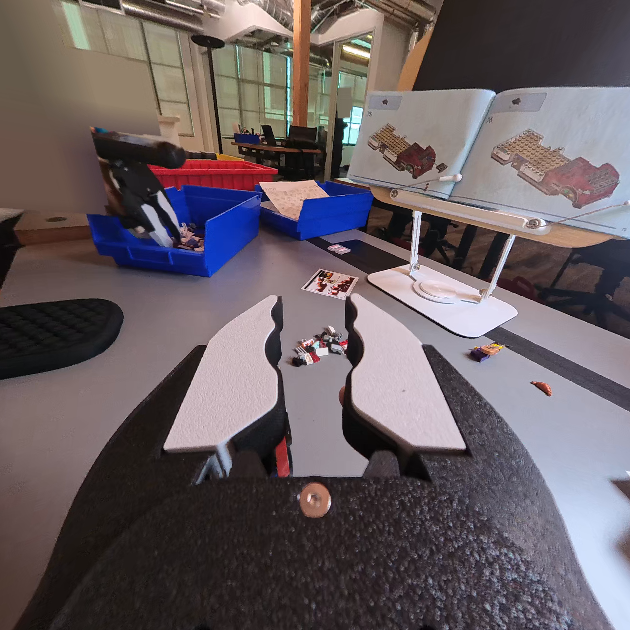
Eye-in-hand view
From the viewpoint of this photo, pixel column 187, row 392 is 0.076 meters away.
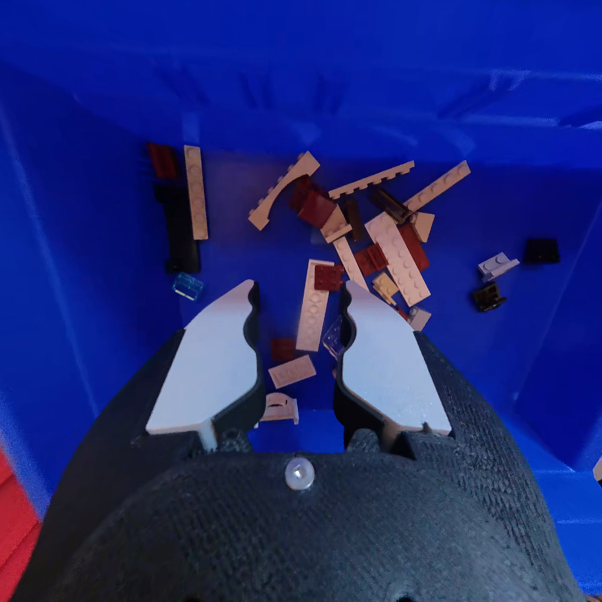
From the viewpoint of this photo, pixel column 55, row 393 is 0.088 meters away.
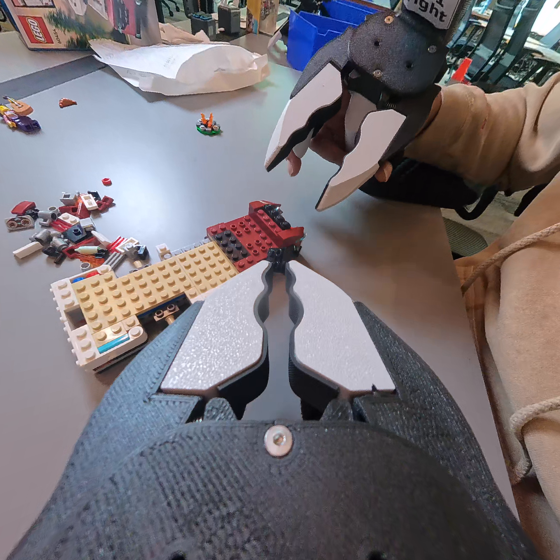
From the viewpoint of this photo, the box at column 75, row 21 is 0.387 meters away.
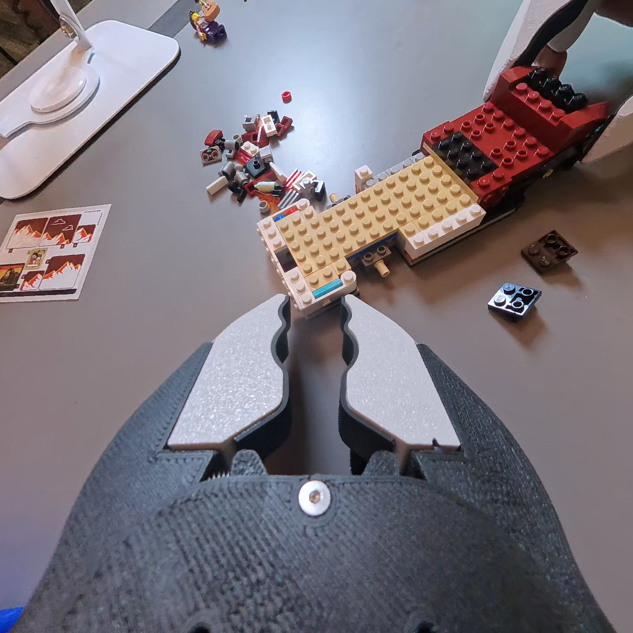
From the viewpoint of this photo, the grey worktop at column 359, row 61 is 0.216 meters away.
